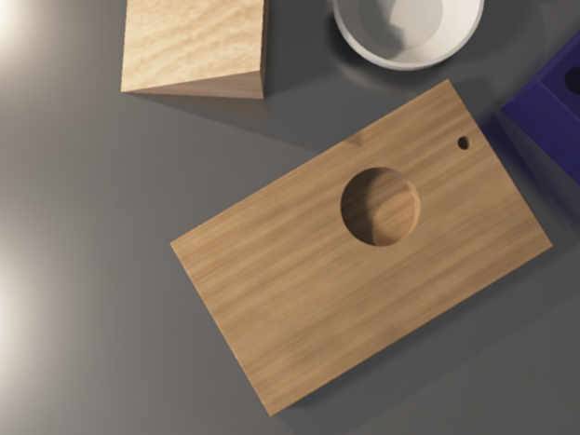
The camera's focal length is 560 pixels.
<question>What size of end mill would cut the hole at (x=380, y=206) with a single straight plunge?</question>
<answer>43mm</answer>
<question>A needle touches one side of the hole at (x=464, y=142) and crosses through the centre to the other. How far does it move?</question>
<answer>8mm</answer>
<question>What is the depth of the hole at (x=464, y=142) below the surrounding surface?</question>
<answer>9mm</answer>
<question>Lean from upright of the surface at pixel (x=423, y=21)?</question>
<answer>90°</answer>
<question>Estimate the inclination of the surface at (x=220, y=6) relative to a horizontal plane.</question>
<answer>31°</answer>
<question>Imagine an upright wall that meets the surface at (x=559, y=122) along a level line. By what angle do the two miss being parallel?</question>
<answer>0°</answer>
